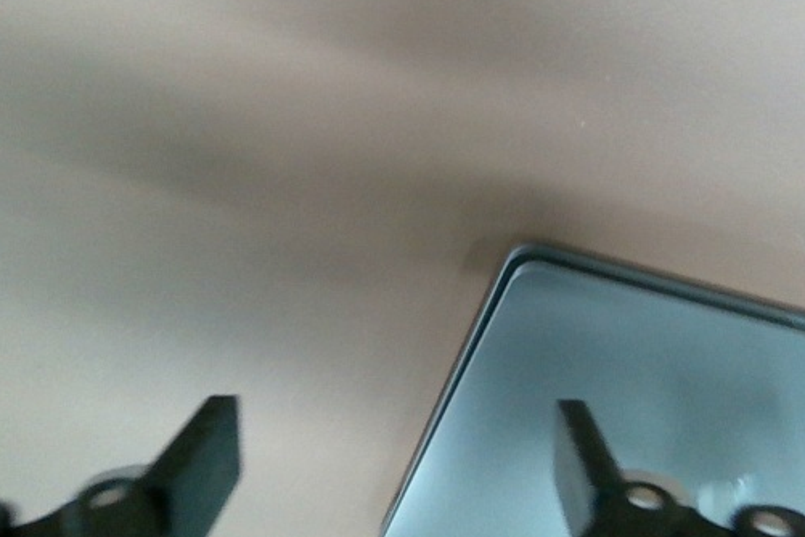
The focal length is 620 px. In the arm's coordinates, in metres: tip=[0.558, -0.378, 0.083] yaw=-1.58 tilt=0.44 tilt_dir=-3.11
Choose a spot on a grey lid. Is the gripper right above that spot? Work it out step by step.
Grey lid: pixel (690, 401)
Where the gripper would land: (403, 223)
Offset right in the picture: about 0.127 m
Offset up in the picture: about -0.097 m
Picture right, in the arm's axes = (cos(yaw), sin(yaw)) = (cos(-1.58), sin(-1.58)) = (-0.009, -1.000)
Picture up, in the arm's axes = (-sin(yaw), cos(yaw)) = (1.000, -0.009)
Move = offset right * picture right + offset up * picture up = 0.127 * (-0.009, -1.000) + (-0.097) * (1.000, -0.009) = (-0.098, -0.126) m
New position = tip + move = (0.558, -0.378) + (-0.098, -0.126) = (0.460, -0.504) m
Length of the move = sqrt((-0.098)^2 + (-0.126)^2) = 0.160 m
Lined up (within 0.02 m)? 0.160 >= 0.02, so no
